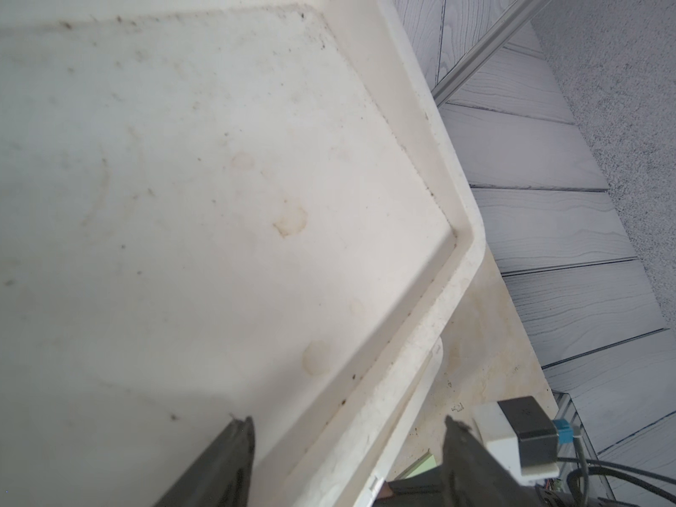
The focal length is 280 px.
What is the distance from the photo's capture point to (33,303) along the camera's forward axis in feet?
0.25

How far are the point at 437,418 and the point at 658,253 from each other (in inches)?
18.39

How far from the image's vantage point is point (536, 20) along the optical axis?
0.54 metres

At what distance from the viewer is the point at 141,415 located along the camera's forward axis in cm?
8.4

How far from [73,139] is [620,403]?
89.1 cm

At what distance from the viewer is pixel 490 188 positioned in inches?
25.72

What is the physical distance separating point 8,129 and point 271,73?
0.09 m

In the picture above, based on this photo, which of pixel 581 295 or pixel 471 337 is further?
pixel 581 295

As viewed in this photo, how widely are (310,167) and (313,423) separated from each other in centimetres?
10.4

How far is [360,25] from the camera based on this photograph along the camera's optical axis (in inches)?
6.07

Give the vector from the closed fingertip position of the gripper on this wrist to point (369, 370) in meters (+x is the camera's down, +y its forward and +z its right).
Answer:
(-0.004, 0.036, 0.015)

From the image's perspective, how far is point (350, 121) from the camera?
6.07 inches

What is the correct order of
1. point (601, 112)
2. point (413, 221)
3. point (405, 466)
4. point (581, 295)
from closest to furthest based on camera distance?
point (413, 221) → point (405, 466) → point (601, 112) → point (581, 295)

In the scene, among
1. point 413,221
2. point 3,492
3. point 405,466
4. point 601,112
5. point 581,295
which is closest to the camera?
point 3,492

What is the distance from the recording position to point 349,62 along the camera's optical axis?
161 millimetres

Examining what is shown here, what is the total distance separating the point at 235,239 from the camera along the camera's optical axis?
109 millimetres

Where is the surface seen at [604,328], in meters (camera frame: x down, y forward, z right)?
(0.142, 0.568, 0.535)

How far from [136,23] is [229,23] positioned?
36 mm

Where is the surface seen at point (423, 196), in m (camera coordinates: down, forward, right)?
(-0.032, 0.177, 0.053)

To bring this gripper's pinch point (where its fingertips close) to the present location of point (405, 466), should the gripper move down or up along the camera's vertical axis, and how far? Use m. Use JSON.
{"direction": "down", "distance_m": 0.223}

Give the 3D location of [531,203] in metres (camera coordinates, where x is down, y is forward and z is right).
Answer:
(-0.097, 0.603, 0.405)

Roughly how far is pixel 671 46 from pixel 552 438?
595mm

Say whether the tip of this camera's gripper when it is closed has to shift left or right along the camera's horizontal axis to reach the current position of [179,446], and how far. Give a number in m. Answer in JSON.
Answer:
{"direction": "left", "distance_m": 0.050}

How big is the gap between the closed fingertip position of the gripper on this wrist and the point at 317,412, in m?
0.02

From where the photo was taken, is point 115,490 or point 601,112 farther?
point 601,112

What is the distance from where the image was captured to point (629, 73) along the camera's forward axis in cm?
47.1
